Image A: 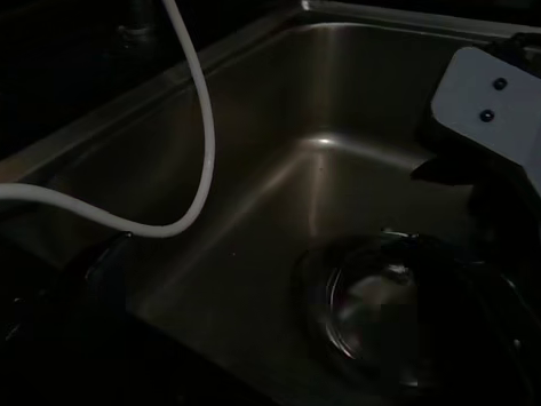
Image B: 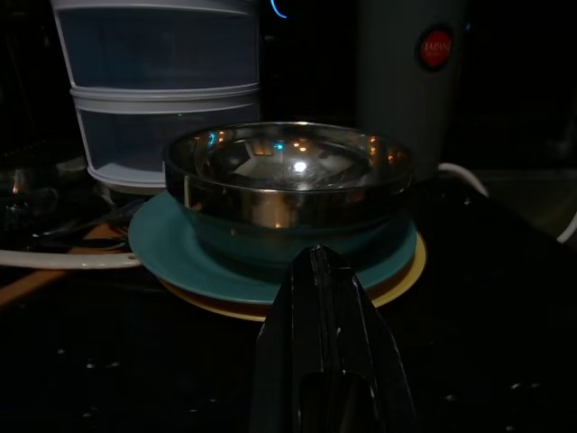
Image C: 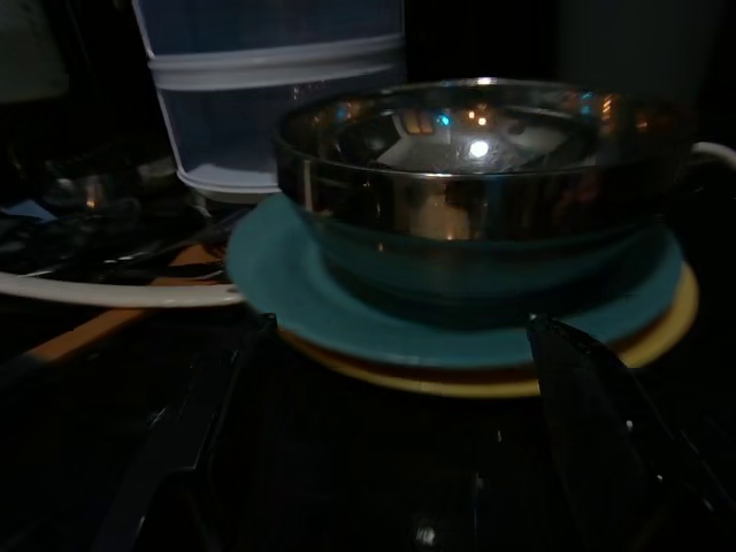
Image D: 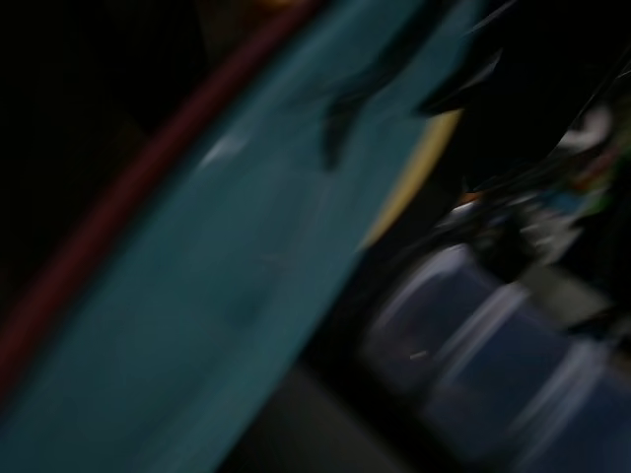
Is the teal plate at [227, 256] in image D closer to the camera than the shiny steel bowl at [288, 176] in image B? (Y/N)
Y

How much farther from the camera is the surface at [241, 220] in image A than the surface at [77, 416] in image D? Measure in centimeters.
46.9 centimetres

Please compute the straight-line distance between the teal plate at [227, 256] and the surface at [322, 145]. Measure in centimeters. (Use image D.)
about 3.4 centimetres

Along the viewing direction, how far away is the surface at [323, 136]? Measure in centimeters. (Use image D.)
about 9.4 centimetres

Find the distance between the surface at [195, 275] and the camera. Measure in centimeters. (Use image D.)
about 8.1 centimetres

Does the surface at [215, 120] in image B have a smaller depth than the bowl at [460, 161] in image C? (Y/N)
N

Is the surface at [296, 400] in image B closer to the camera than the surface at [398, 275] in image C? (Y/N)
Y

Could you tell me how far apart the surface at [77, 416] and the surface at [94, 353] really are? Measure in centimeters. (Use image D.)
about 1.3 centimetres

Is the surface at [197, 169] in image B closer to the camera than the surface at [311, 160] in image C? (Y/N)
N

